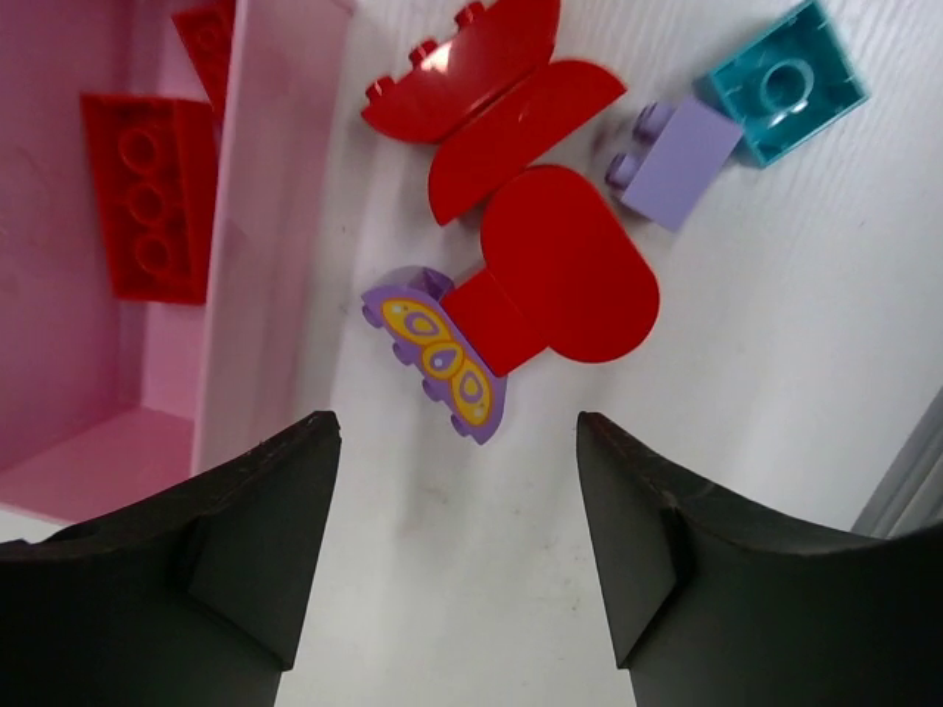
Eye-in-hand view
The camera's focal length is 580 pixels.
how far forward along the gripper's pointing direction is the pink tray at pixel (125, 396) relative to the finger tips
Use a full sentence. The gripper's remaining advance to be level with the pink tray is 2.0 inches.
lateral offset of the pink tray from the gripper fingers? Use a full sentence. The lateral shift required before the jaws line up with the pink tray is 5.3 inches left.
